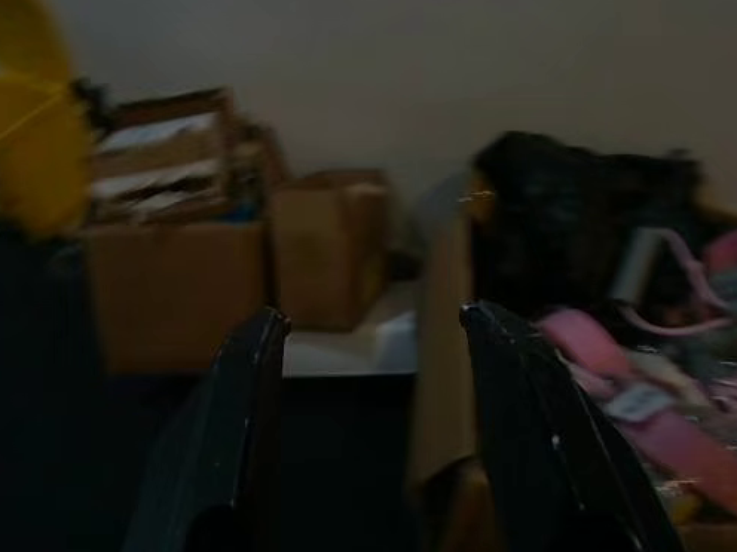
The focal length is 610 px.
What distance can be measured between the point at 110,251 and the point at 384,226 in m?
0.414

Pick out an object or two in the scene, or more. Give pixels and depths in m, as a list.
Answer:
- distant small cardboard box (333, 247): 0.864 m

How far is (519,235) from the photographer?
754 mm

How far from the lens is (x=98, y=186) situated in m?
0.838

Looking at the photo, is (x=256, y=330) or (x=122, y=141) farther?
(x=122, y=141)

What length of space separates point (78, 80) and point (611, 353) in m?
0.818

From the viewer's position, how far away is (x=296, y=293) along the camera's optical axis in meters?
0.901

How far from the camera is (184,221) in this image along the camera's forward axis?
0.855 m

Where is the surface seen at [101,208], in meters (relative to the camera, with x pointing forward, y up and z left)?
(0.848, 0.097, 0.381)

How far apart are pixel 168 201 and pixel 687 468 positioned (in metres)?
0.684

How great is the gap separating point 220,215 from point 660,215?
0.575m

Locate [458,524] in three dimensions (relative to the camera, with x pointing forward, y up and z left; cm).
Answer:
(59.7, -23.6, -8.5)

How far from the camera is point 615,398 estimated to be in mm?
567

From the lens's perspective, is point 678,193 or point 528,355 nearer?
point 528,355

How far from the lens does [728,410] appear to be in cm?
63.1

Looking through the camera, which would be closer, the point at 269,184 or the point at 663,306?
the point at 663,306

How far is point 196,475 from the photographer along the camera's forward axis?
6.7cm

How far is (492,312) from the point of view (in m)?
0.103
